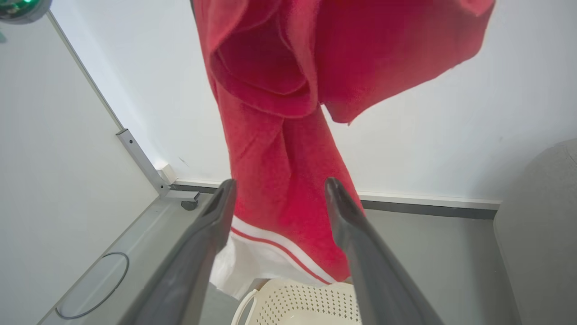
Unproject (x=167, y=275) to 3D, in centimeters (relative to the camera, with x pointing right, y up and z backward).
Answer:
(-3.5, -3.3, -6.3)

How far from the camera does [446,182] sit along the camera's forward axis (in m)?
0.56

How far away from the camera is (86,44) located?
2.201 ft

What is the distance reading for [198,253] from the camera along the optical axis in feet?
0.23

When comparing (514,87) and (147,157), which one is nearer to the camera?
(514,87)

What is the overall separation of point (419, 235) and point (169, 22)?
88.2cm

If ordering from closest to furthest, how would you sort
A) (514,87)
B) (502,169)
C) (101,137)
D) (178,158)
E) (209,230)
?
(209,230)
(514,87)
(502,169)
(101,137)
(178,158)

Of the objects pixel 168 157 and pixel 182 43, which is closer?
pixel 182 43

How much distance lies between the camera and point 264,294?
17.43 inches

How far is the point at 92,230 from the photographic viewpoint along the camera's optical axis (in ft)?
2.30

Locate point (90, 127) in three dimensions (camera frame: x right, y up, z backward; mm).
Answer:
(-638, 110, -694)

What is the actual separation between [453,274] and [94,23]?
1223 mm

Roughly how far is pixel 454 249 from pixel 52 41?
4.084 feet

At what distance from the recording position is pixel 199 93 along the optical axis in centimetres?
67.3

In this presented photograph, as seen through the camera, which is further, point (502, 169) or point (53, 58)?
point (53, 58)

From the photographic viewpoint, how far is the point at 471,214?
1.909 ft

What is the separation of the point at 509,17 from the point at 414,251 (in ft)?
1.72

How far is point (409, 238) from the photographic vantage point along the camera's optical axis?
1.942 ft

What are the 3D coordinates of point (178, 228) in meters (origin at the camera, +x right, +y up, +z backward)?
(-0.409, -0.254, -0.826)

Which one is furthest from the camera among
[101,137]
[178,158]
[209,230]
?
[178,158]

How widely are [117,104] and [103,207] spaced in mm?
366

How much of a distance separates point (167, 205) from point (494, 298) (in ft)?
3.61

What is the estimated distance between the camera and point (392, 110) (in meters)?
0.50
